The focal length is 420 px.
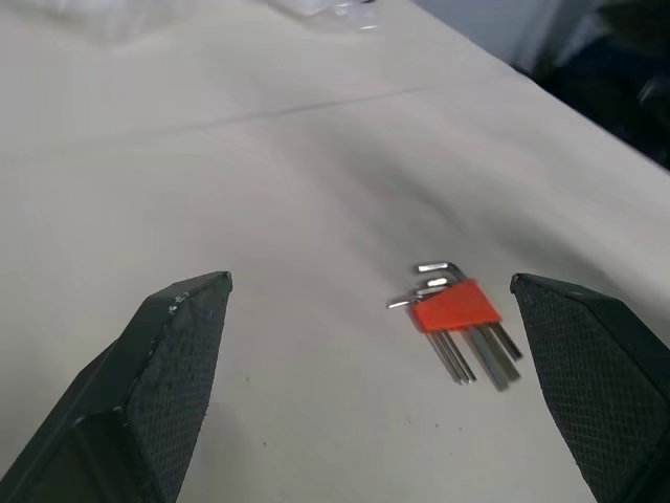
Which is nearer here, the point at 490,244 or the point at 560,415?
the point at 560,415

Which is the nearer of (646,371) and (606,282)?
(646,371)

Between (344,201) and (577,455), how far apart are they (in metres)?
0.208

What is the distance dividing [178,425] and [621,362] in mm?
73

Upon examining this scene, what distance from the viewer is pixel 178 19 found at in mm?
358

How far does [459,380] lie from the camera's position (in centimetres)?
19.9

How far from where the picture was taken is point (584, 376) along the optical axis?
0.074 meters

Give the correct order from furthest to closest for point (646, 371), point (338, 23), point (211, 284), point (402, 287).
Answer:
point (338, 23) > point (402, 287) > point (211, 284) > point (646, 371)

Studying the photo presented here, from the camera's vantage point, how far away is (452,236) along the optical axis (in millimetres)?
281

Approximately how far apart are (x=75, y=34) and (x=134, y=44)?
0.038 metres

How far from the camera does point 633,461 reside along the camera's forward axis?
0.061 m

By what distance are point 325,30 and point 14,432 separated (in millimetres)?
469

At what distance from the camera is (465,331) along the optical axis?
22.2 cm

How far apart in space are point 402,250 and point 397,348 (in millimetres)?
70

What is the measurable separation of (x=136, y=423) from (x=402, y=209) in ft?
0.795

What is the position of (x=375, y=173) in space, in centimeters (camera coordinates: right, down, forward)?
(2.8, -5.9, 30.3)

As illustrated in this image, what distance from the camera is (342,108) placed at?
0.357m

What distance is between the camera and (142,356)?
6.2 cm

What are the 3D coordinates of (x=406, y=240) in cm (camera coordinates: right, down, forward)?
(4.4, -0.8, 26.2)

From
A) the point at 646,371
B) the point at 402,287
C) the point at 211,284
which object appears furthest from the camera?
the point at 402,287

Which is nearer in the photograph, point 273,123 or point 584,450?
point 584,450

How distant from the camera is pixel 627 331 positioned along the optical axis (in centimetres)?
6.8

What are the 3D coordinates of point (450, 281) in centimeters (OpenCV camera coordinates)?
(6.8, 1.7, 24.7)
